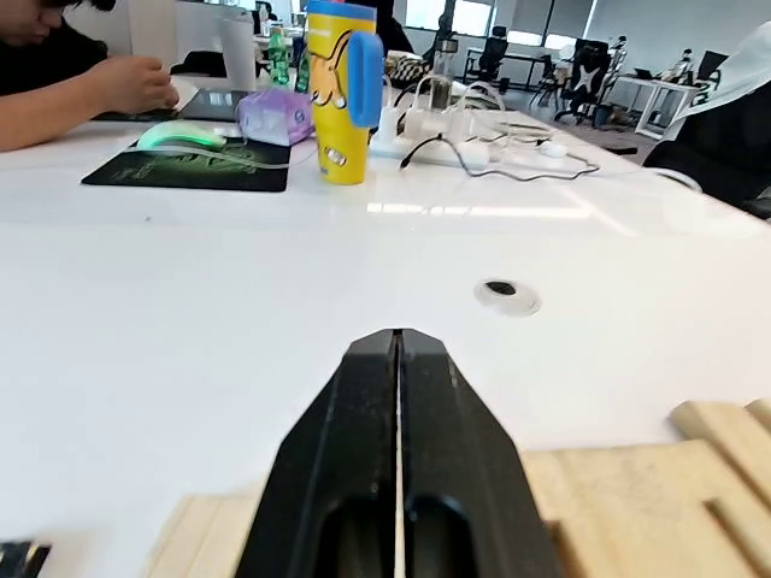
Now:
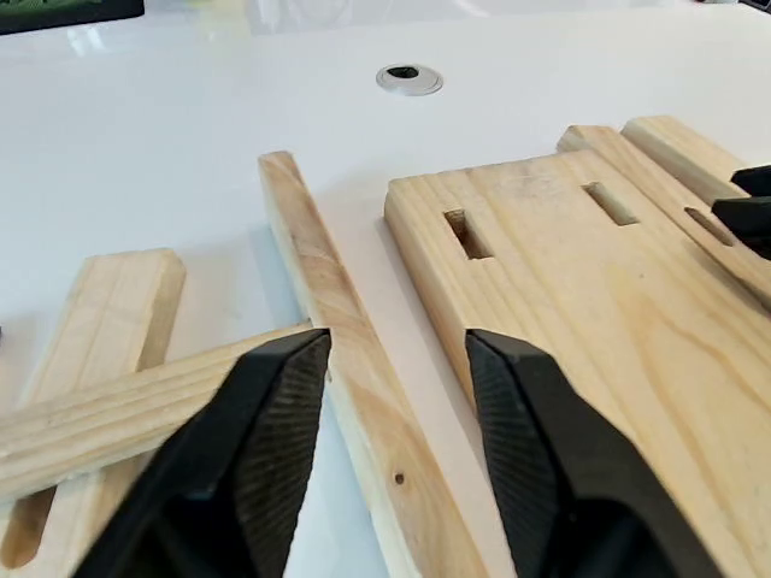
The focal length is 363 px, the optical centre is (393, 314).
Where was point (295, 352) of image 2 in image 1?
on the gripper
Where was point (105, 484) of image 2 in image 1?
out of view
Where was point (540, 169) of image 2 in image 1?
[648, 466]
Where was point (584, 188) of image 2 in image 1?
[706, 505]
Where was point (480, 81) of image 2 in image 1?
[571, 305]
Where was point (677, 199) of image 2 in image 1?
out of view
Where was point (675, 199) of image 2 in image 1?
out of view
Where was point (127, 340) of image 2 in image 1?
out of view
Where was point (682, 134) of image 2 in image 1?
out of view
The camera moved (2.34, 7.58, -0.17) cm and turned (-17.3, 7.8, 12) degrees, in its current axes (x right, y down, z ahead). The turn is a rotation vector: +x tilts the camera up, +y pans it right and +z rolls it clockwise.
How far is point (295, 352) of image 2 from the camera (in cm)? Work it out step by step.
In image 1: it moves with the camera, so can't triangulate
Estimated depth ≈ 7.9 cm
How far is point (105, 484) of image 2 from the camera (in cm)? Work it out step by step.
In image 1: out of view, so can't triangulate
Estimated depth ≈ 11.6 cm
